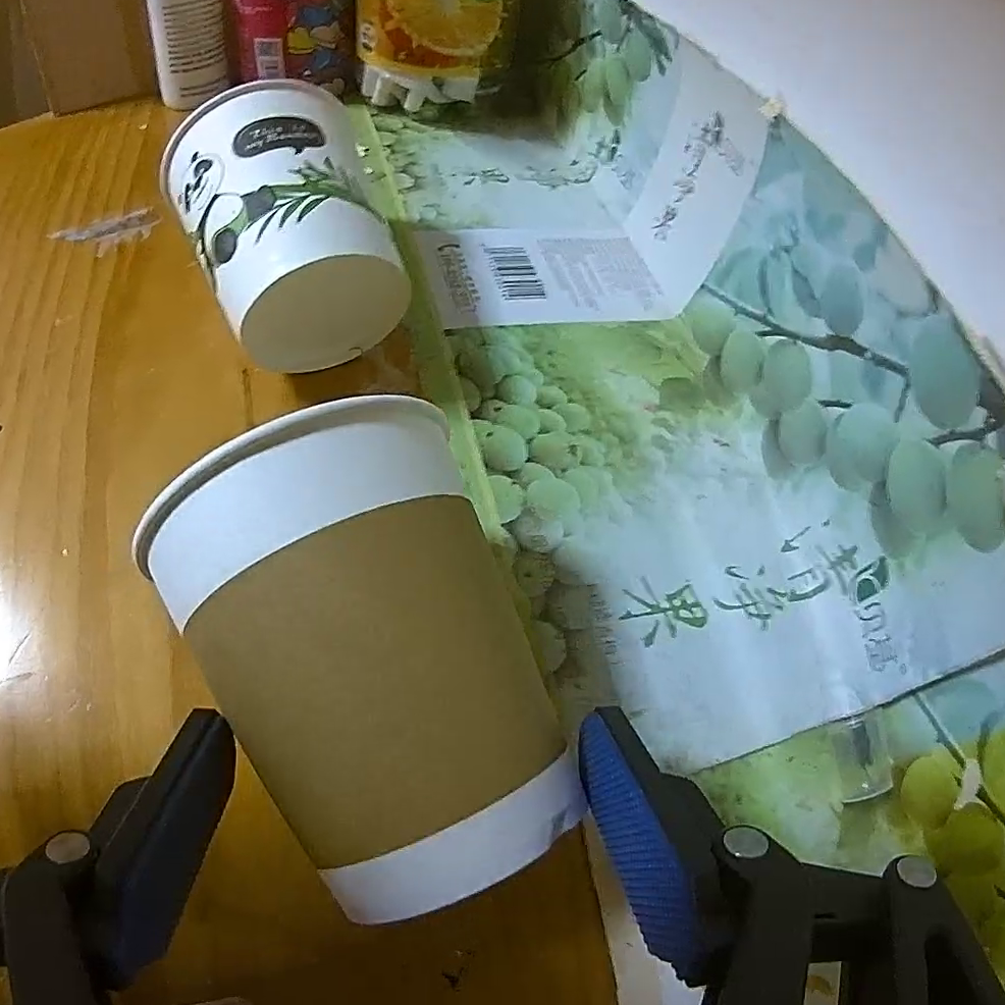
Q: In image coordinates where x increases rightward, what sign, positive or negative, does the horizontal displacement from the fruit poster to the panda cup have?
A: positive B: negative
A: B
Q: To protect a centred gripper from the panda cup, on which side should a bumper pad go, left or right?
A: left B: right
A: A
